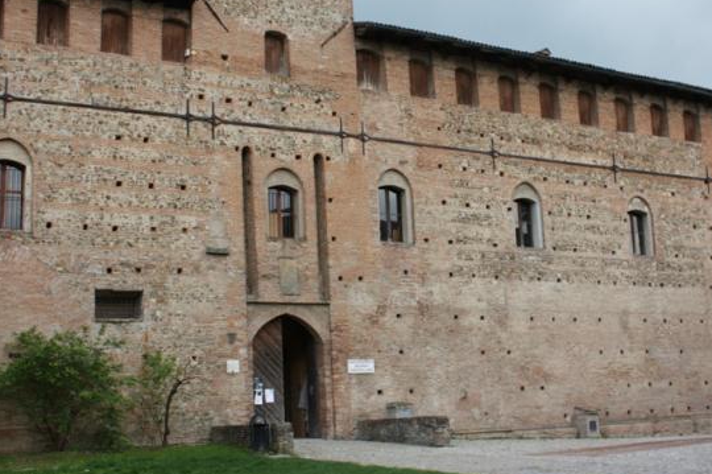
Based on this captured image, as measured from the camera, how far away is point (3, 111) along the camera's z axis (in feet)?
70.2

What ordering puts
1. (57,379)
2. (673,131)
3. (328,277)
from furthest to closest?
(673,131) → (328,277) → (57,379)

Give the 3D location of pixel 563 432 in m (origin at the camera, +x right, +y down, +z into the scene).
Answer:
(5.29, 4.98, 26.91)

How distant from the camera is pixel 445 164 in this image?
2654 centimetres

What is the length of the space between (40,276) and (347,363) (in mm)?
6970

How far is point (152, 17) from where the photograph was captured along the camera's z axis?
23.5 m

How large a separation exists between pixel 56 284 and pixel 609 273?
48.5 ft

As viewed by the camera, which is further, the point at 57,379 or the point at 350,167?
the point at 350,167

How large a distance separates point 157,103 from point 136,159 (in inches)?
53.8

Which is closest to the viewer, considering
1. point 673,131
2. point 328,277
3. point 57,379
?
point 57,379

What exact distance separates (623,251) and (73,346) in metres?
15.4

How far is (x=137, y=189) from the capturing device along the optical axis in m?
22.5

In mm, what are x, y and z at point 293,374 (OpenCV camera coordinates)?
(-1457, 3205, 25035)

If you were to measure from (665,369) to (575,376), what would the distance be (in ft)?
11.2

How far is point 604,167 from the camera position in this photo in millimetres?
29269

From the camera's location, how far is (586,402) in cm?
2742

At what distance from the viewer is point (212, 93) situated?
23730 millimetres

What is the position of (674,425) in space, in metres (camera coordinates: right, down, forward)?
(8.76, 5.20, 28.90)

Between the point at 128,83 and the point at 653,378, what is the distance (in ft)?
52.5

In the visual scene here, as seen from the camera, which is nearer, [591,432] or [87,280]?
[87,280]

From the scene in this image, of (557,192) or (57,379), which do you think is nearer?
(57,379)

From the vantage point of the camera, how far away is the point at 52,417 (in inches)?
802

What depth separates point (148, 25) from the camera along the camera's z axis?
2340 centimetres
